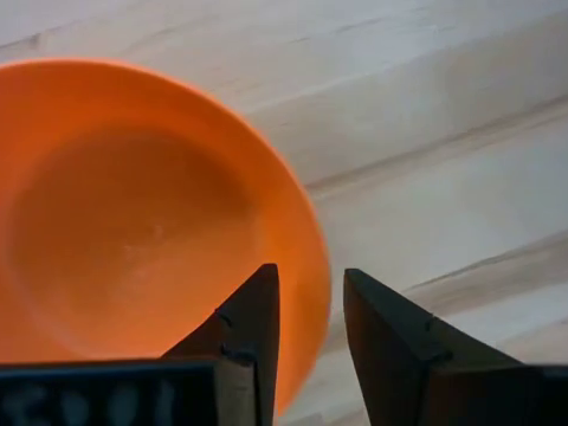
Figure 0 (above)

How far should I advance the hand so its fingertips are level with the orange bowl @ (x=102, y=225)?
3.0 centimeters
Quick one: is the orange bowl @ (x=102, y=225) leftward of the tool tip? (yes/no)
yes
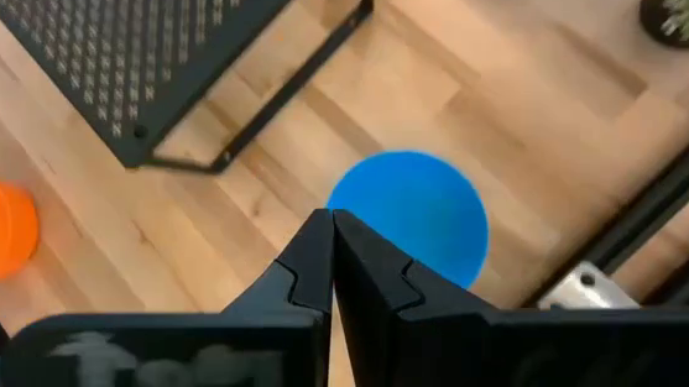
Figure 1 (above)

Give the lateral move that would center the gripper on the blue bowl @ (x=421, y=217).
right by 8.9 centimeters
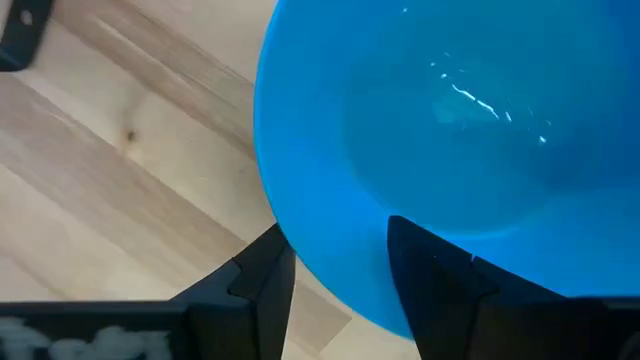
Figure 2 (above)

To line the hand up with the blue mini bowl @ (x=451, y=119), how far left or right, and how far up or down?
right by 3.7 centimeters, up by 3.5 centimeters
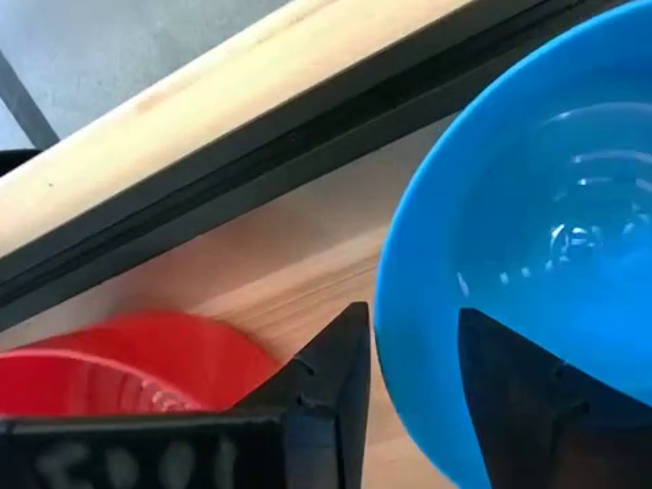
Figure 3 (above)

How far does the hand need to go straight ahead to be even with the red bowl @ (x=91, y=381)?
4.0 centimeters
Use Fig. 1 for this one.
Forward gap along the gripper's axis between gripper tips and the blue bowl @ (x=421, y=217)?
20.4 centimeters
